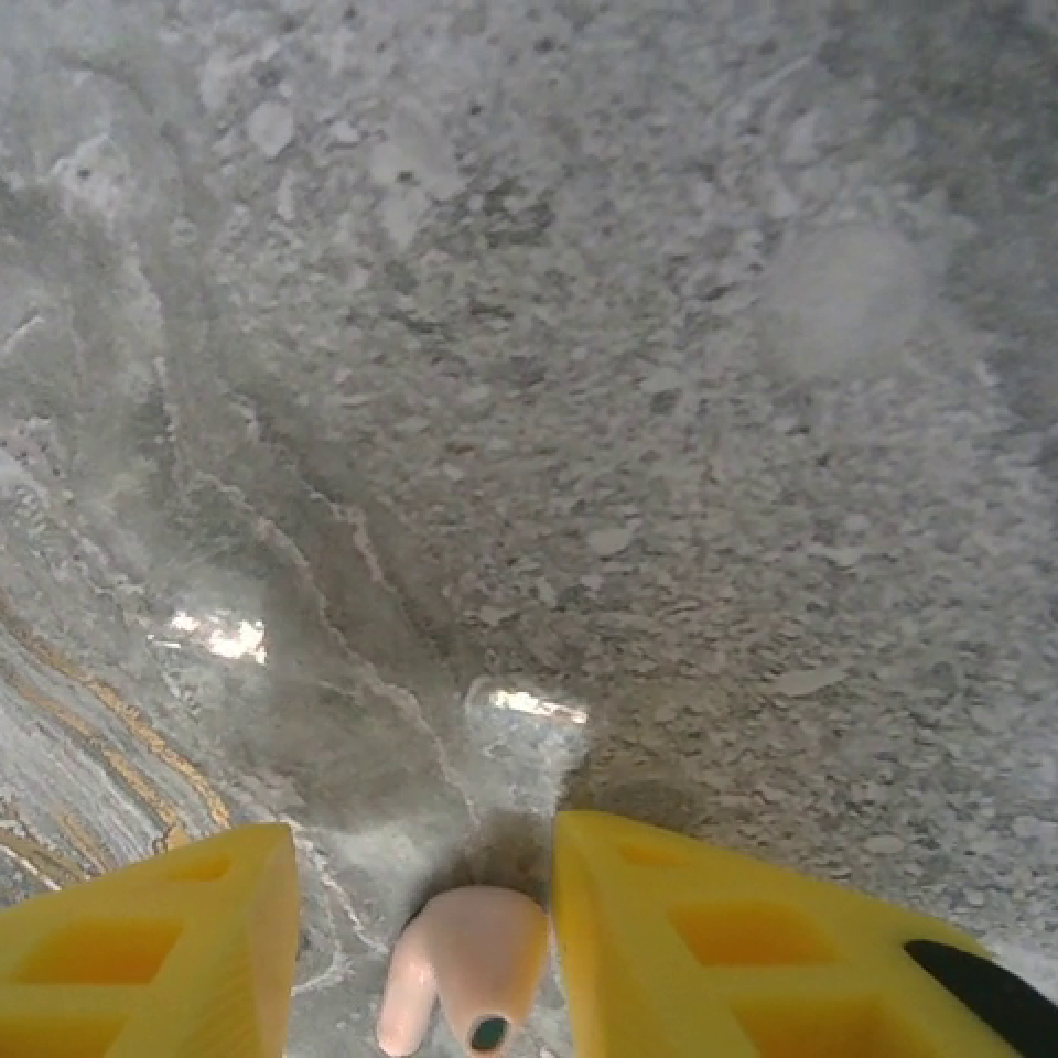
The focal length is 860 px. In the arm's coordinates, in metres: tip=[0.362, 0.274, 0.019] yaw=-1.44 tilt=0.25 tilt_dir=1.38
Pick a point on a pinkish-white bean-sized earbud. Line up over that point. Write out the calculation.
Pinkish-white bean-sized earbud: pixel (470, 948)
Spot straight below the gripper: (430, 832)
Error right in the image ≈ 0.006 m
Error up in the image ≈ -0.009 m
Image right, in the arm's axes = (cos(yaw), sin(yaw)) = (cos(-1.44), sin(-1.44)) = (0.130, -0.991)
Image up, in the arm's axes = (-sin(yaw), cos(yaw)) = (0.991, 0.130)
Move = error right × image right + error up × image up = 0.006 × (0.130, -0.991) + (-0.009) × (0.991, 0.130) = (-0.008, -0.007) m
New position = tip + move = (0.362, 0.274) + (-0.008, -0.007) = (0.354, 0.267) m
Length of the move = √((-0.008)² + (-0.007)²) = 0.011 m
Lined up before moving (within 0.02 m)? 0.011 < 0.02, so yes
